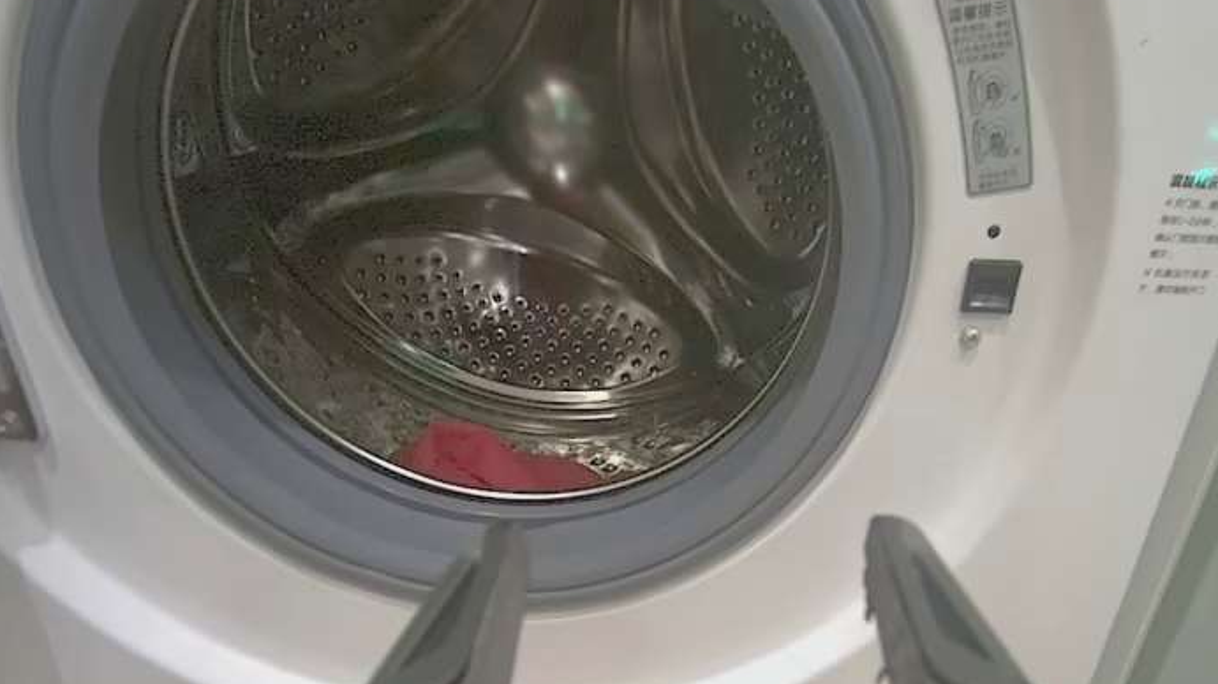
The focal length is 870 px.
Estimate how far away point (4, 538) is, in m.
0.375
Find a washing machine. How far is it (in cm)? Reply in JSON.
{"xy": [901, 101], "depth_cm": 32.4}
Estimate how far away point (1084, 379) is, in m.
0.365
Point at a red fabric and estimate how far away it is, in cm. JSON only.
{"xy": [453, 453], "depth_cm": 44.6}
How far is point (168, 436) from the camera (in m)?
0.370
